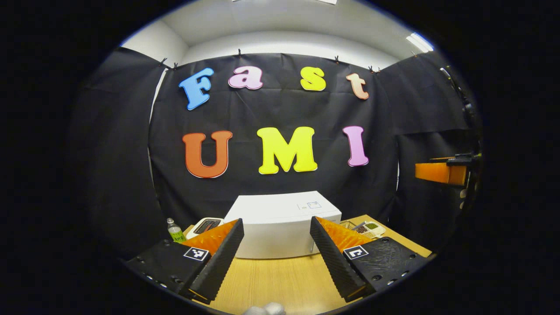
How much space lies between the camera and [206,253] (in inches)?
2.53

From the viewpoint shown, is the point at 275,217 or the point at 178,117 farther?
the point at 178,117

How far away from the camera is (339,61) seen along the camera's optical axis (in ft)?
2.66

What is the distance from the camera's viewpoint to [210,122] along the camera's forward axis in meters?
0.70

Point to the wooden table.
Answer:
[280, 279]

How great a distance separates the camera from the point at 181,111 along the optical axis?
646mm

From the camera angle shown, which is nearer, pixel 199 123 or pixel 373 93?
pixel 199 123

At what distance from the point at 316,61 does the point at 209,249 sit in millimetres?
1215

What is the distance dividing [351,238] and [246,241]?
0.41m

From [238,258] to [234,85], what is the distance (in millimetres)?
1028

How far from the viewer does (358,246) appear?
6.8cm

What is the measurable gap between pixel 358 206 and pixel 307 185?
1.437ft

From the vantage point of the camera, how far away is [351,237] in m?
0.09

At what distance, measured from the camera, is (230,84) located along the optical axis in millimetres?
720

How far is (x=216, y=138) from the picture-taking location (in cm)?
71.3

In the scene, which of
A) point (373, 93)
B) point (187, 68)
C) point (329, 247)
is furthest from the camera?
point (373, 93)

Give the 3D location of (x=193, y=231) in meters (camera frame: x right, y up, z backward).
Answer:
(-0.317, -0.304, -0.379)

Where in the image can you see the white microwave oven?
[283,225]

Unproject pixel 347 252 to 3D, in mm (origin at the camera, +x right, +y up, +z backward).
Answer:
(45, -70, -65)
